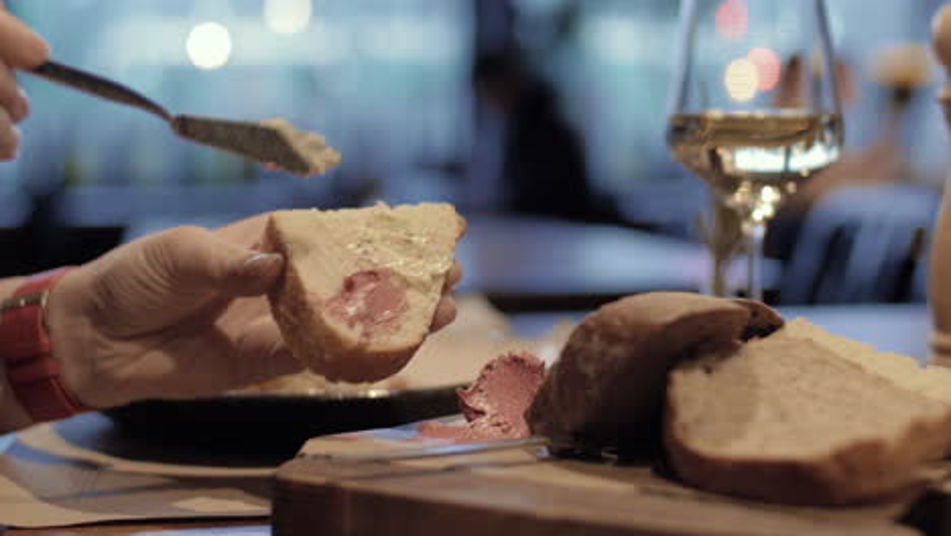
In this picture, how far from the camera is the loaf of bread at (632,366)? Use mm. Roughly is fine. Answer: 585 millimetres.
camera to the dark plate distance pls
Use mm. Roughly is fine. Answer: 733 millimetres.
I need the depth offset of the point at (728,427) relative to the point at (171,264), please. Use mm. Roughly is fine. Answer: -119 millimetres.
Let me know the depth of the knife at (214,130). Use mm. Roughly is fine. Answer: 715 millimetres.
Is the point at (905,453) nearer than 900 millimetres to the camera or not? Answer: Yes.
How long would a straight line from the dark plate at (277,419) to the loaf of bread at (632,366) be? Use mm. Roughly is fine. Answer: 210 millimetres.
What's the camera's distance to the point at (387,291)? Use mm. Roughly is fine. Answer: 644 millimetres.
